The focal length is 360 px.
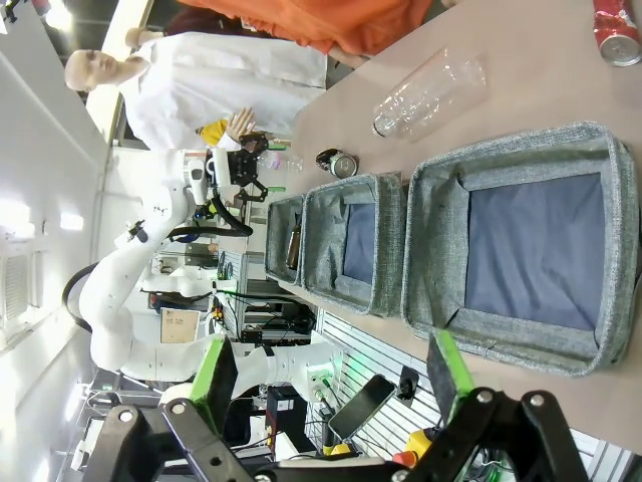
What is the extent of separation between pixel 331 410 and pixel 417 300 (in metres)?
0.678

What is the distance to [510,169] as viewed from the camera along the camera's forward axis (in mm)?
397

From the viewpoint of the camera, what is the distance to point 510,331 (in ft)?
1.263

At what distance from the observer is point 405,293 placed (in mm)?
469

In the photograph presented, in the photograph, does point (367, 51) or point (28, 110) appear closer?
point (367, 51)

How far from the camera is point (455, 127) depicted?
0.512 meters

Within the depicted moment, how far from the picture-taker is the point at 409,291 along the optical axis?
0.473 m

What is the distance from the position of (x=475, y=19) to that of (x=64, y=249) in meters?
4.402

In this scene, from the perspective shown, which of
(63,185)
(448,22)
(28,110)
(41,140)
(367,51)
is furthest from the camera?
(63,185)

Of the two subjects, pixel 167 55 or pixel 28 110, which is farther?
pixel 28 110

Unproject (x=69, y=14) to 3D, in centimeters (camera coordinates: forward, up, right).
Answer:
(334.4, 321.3, -346.9)

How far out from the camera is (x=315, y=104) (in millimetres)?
1061

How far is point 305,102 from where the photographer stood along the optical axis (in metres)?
1.165

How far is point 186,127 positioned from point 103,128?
5172mm

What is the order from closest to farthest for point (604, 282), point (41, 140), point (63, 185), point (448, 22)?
point (604, 282) < point (448, 22) < point (41, 140) < point (63, 185)

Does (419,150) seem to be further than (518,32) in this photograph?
Yes

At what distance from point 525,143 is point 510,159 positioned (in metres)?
0.057

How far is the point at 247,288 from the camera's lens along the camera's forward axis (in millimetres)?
2579

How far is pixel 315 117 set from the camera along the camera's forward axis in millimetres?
1050

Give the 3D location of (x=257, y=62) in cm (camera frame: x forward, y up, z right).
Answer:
(112.2, 63.5, -22.0)

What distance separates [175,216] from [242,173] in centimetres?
18.3

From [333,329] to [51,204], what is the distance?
339.3 centimetres

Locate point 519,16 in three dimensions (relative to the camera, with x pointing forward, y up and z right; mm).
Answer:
(379, 323, 276)
